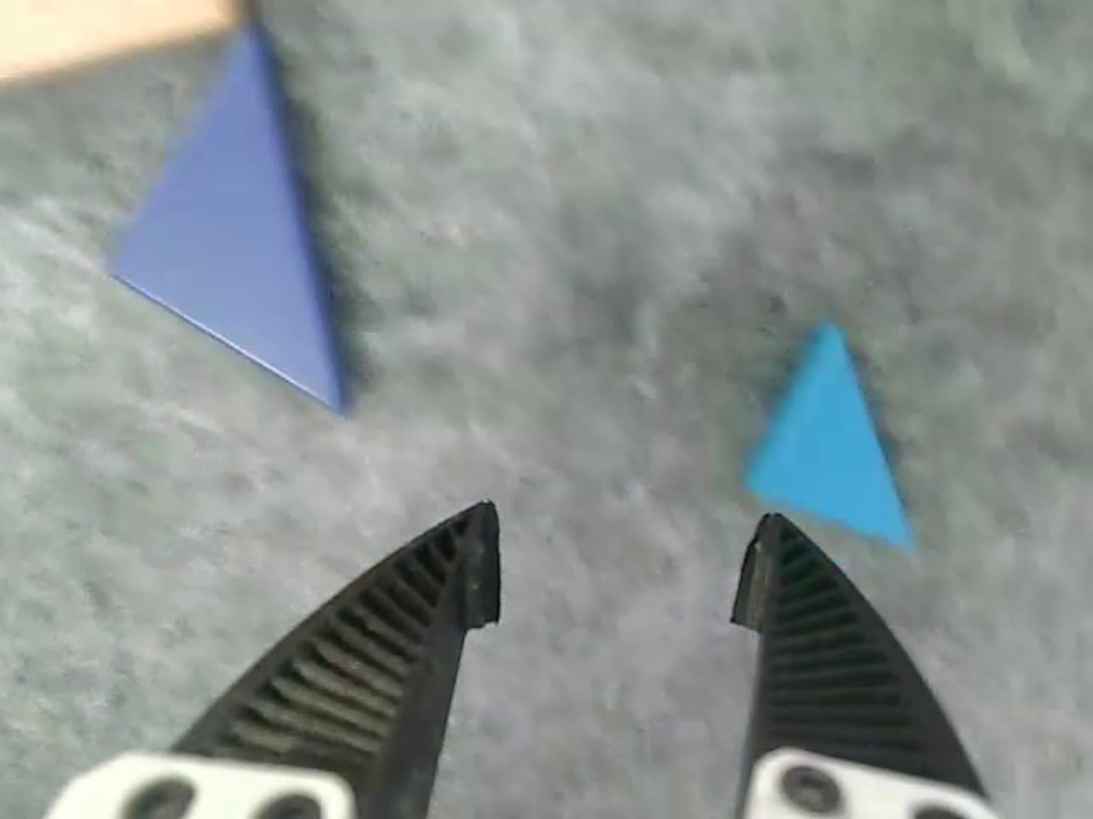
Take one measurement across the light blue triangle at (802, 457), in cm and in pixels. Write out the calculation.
Real size ≈ 2.5 cm
Opposite edges: (746, 477), (879, 431)
Size in the image = √((879 − 746)² + (477 − 431)²) = 141 px
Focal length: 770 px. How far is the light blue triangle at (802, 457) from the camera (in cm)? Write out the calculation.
Distance = focal length × real size ÷ size in the image = 770 × 2.5 ÷ 141 = 13.7 cm
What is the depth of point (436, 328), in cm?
14.3
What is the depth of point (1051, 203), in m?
0.138
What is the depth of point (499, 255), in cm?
14.0
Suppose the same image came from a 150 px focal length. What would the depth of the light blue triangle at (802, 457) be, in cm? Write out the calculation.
Distance = focal length × real size ÷ size in the image = 150 × 2.5 ÷ 141 = 2.7 cm
